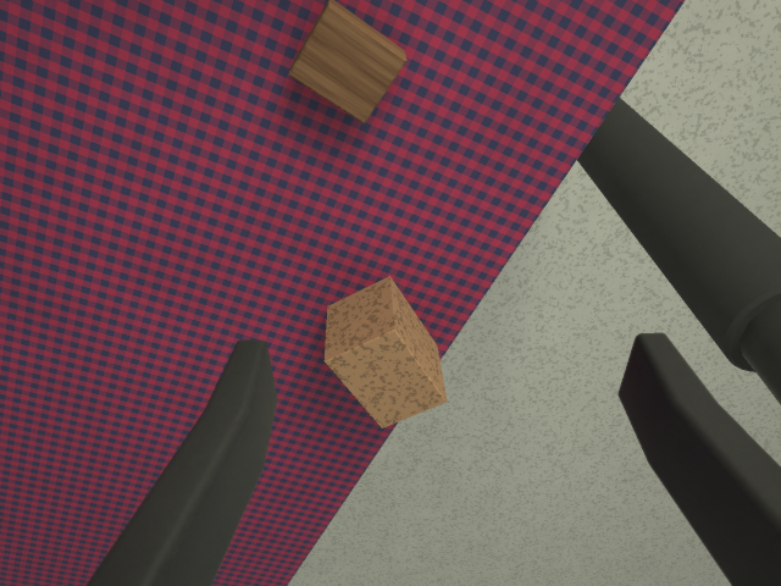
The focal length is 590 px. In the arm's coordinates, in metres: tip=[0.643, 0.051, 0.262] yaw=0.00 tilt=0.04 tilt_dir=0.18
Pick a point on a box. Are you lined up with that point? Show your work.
Box: at (383, 354)
Where the gripper would land: (385, 32)
Offset right in the image ≈ -0.007 m
Offset up in the image ≈ -0.182 m
Image right, in the arm's axes = (cos(yaw), sin(yaw)) = (cos(0.00), sin(0.00)) = (1.000, 0.000)
Image up, in the arm's axes = (-sin(yaw), cos(yaw)) = (0.000, 1.000)
Move = offset right * image right + offset up * image up = -0.007 * (1.000, 0.000) + (-0.182) * (0.000, 1.000) = (-0.007, -0.182) m
Goal = tip + move = (0.643, 0.051) + (-0.007, -0.182) = (0.636, -0.131) m
Length of the move = sqrt((-0.007)^2 + (-0.182)^2) = 0.182 m
Lined up (within 0.02 m)? 0.182 >= 0.02, so no
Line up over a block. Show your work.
Block: at (347, 61)
Where the gripper would land: (385, 32)
Offset right in the image ≈ -0.021 m
Offset up in the image ≈ -0.009 m
Image right, in the arm's axes = (cos(yaw), sin(yaw)) = (cos(0.00), sin(0.00)) = (1.000, 0.000)
Image up, in the arm's axes = (-sin(yaw), cos(yaw)) = (0.000, 1.000)
Move = offset right * image right + offset up * image up = -0.021 * (1.000, 0.000) + (-0.009) * (0.000, 1.000) = (-0.021, -0.009) m
Goal = tip + move = (0.643, 0.051) + (-0.021, -0.009) = (0.622, 0.042) m
Length of the move = sqrt((-0.021)^2 + (-0.009)^2) = 0.023 m
Lined up before moving (within 0.02 m)? 0.023 >= 0.02, so no
